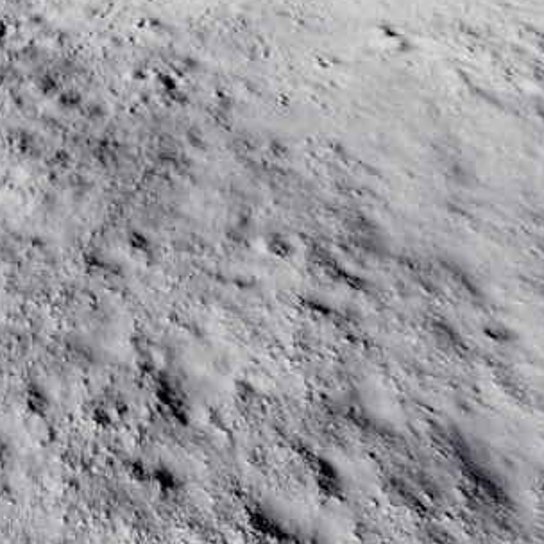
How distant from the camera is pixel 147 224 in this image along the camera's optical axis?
37.5ft

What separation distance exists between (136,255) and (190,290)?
145cm

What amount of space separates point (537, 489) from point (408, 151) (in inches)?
352

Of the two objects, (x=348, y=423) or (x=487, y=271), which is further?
(x=487, y=271)

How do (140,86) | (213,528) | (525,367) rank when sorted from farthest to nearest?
(140,86)
(525,367)
(213,528)

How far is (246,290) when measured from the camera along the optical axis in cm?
1017

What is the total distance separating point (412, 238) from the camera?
12.0 m

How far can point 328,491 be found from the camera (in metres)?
7.28

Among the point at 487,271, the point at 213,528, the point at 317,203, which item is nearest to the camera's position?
the point at 213,528

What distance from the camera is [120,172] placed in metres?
12.9

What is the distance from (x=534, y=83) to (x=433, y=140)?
5.00m

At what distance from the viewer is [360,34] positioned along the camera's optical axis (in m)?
20.5

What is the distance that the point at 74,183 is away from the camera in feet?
40.5

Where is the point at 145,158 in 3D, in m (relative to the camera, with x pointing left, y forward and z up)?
(3.08, 13.45, 2.71)

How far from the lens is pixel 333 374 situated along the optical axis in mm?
8884

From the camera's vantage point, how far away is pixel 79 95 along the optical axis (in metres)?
15.7

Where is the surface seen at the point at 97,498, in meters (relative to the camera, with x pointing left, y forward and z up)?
(2.17, 6.71, -2.80)

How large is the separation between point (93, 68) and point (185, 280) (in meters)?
10.2

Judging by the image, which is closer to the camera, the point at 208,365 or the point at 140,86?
the point at 208,365

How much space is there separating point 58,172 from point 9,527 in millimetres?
8527

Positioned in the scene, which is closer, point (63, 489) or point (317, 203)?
point (63, 489)

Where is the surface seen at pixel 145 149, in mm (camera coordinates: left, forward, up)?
(3152, 13766, 2992)

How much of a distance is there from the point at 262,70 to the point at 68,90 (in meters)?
5.84
